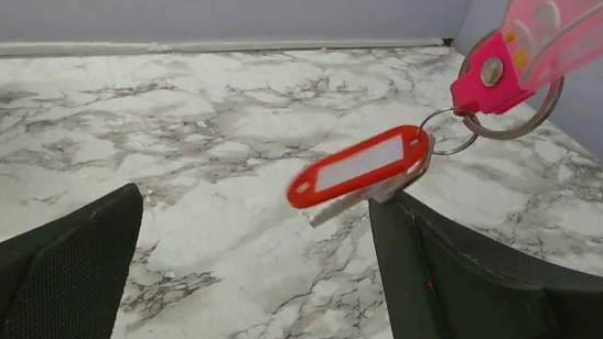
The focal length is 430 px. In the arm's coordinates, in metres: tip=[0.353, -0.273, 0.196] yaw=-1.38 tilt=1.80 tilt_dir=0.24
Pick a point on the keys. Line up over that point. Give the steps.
Keys: at (361, 168)
Where the gripper would land: below the picture
Gap right in the picture ≈ 0.026 m
Gap up in the picture ≈ -0.013 m, ignoring height (the point only appears above the landing spot because of the viewpoint)
Picture right, in the arm's axes = (cos(yaw), sin(yaw)) = (cos(-1.38), sin(-1.38)) = (0.190, -0.982)
Picture up, in the arm's axes = (-sin(yaw), cos(yaw)) = (0.982, 0.190)
Move = gap right * picture right + gap up * picture up = 0.026 * (0.190, -0.982) + (-0.013) * (0.982, 0.190) = (-0.008, -0.028) m
Goal = tip + move = (0.353, -0.273) + (-0.008, -0.028) = (0.345, -0.301) m
Distance to move = sqrt((-0.008)^2 + (-0.028)^2) = 0.029 m
Lined up already (within 0.02 m)? 0.029 >= 0.02, so no
